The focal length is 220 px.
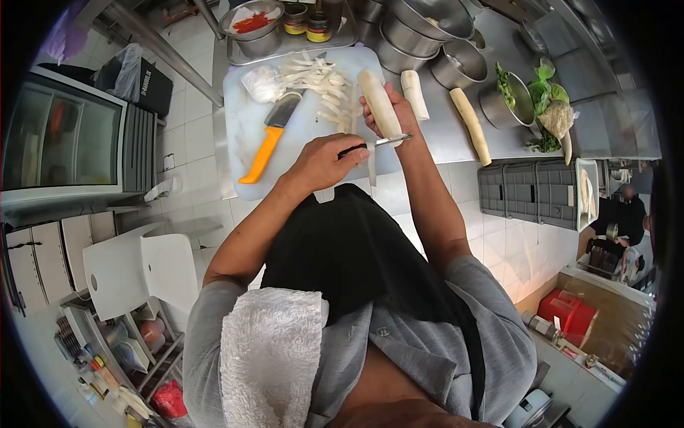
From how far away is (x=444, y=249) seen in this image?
335 mm

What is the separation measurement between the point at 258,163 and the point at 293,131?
0.335ft

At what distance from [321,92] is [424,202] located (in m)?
0.33

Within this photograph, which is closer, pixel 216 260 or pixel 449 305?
pixel 449 305

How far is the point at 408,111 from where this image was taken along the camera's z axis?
352mm

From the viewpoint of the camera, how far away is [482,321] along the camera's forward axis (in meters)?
0.17

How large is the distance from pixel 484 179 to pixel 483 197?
13.2 centimetres

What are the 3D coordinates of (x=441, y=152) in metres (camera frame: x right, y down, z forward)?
(0.283, -0.165, 0.508)

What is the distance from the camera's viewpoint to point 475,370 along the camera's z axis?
0.13 metres

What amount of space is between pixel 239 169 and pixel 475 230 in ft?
5.43

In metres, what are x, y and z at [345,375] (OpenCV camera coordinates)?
(0.010, 0.127, 0.140)

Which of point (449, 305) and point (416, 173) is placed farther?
point (416, 173)

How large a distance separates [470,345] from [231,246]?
354 millimetres

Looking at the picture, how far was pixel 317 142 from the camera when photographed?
32.5 cm

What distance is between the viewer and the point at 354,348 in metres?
0.16

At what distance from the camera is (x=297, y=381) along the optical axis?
12.2 cm

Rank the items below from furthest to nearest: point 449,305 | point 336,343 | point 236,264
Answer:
point 236,264 > point 449,305 > point 336,343

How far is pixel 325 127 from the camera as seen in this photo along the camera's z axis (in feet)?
1.49

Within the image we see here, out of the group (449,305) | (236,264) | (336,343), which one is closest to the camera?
(336,343)

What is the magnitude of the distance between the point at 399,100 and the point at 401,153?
103 millimetres

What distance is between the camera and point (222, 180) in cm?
48.6

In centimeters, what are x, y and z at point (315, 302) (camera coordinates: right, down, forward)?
(-1.4, 7.2, 17.3)
